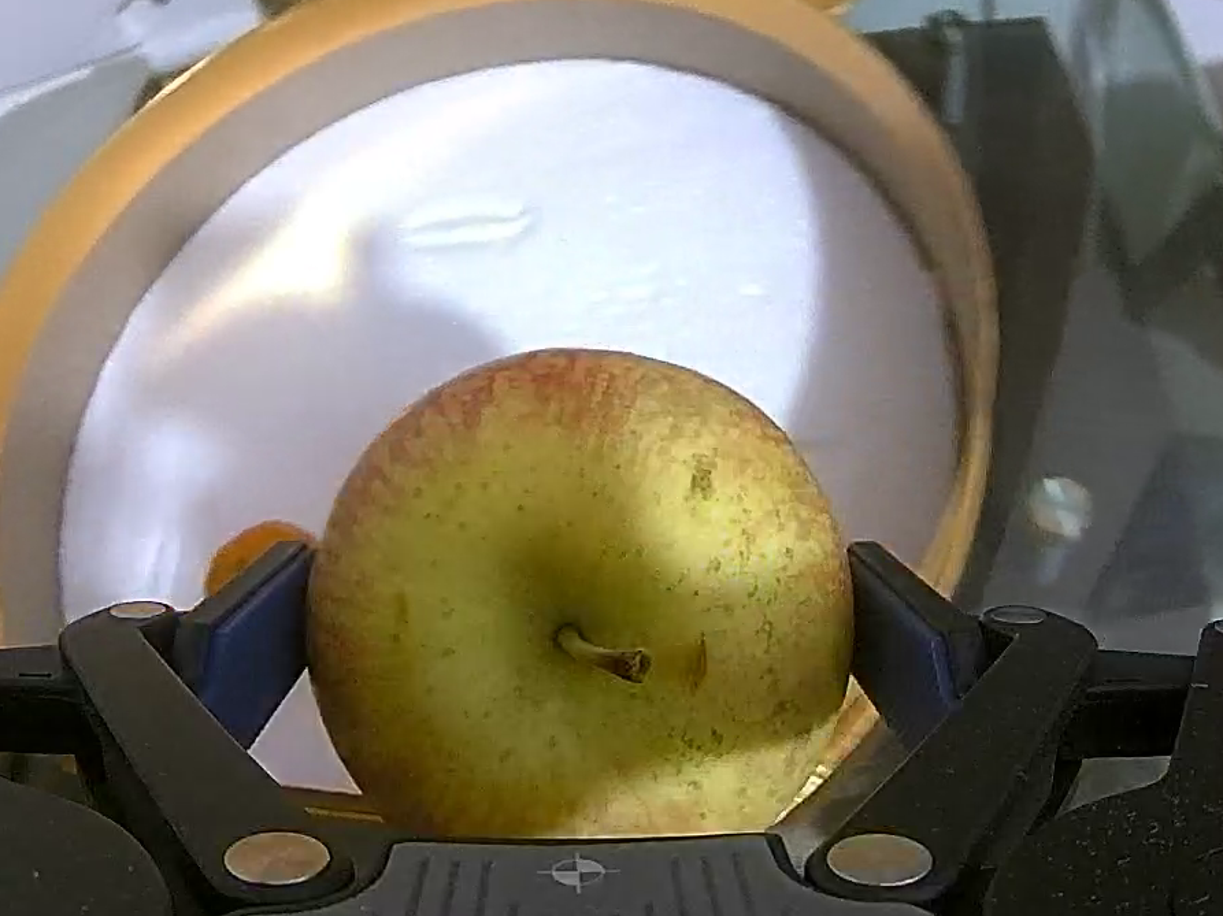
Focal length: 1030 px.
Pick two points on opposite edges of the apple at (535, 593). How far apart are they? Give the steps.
Actual size: about 6.4 cm
Edges: (308, 593), (849, 593)
Size in pixels = 849 - 308 = 541 px
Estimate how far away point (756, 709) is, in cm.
10.7
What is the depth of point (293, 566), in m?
0.12
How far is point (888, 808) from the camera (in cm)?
6.4
